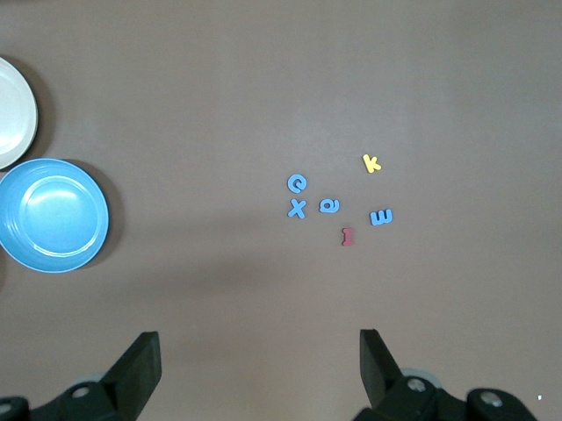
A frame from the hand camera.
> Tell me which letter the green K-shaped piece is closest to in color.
The K is yellow, not green.
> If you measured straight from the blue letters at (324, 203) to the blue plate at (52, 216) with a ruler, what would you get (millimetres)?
~479 mm
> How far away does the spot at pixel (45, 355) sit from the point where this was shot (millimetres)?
~625 mm
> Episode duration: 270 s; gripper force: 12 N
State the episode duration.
The episode duration is 270 s.
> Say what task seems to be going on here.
A robot seems to be about to pick up or arrange small colored letters on a table.
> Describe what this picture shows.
Small blue, yellow and red letters lie on a plain grey-brown surface, with a blue plate and part of a white plate at the left and two black gripper parts at the bottom.
